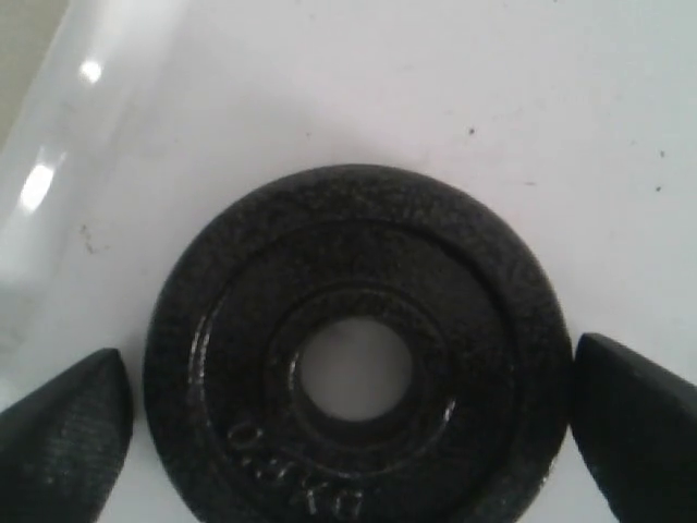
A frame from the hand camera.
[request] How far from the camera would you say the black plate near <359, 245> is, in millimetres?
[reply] 114 millimetres.
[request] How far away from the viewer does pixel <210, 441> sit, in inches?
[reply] 4.6 inches.
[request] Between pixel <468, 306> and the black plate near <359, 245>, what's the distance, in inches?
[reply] 1.1 inches.
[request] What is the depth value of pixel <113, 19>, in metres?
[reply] 0.118 metres.
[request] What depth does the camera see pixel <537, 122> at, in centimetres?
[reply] 12.5 centimetres.
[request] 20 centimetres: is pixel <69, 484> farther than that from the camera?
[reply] Nope.
